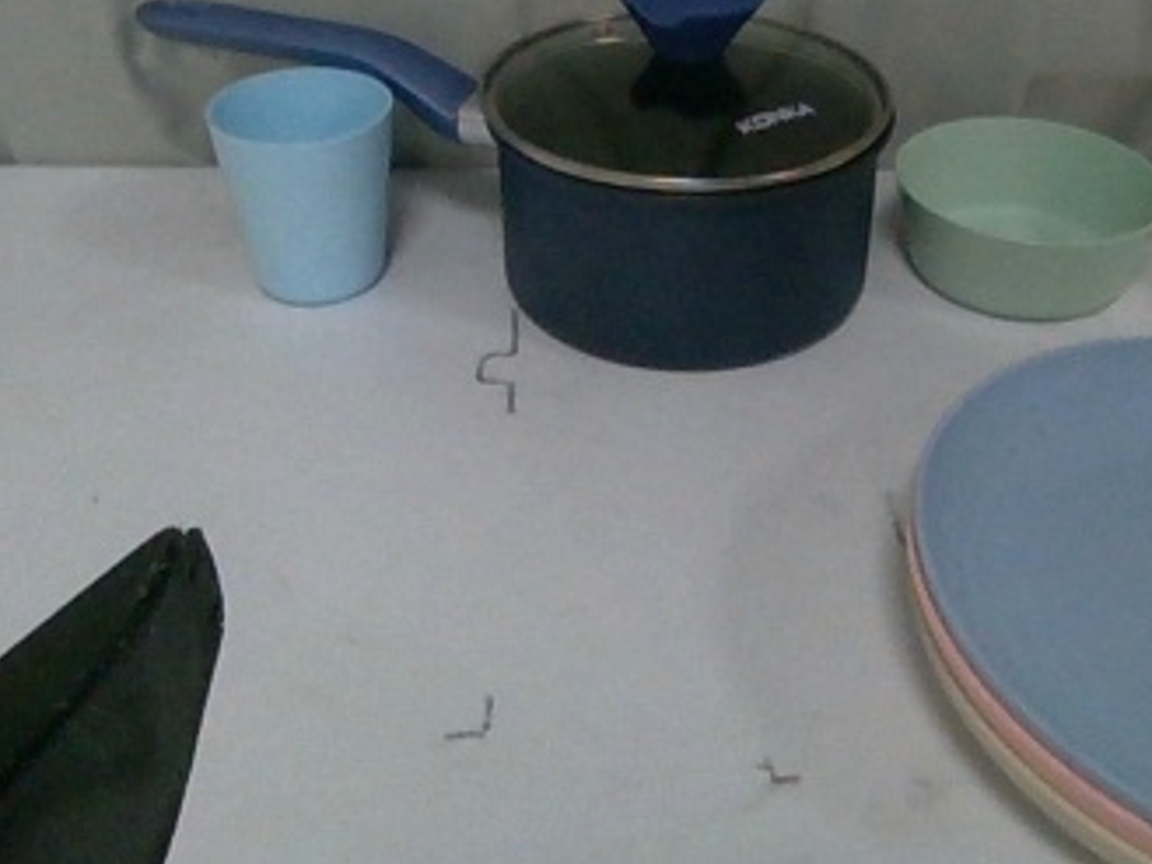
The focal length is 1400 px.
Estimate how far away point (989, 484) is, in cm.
46.6
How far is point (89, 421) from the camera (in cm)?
53.2
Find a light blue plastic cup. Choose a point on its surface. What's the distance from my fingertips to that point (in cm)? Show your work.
Where the fingertips would meet: pixel (751, 542), depth ≈ 10.2 cm
Light blue plastic cup: pixel (306, 201), depth ≈ 56.2 cm
Forward = object depth − fingertip depth = 56.2 − 10.2 = 46.0 cm
Right of the fingertips ≈ -13.9 cm
Down from the fingertips ≈ -4.0 cm
Total distance = √(forward² + right² + down²) = √(46.0² + (-13.9)² + (-4.0)²) = 48.2 cm
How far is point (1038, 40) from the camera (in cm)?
65.8
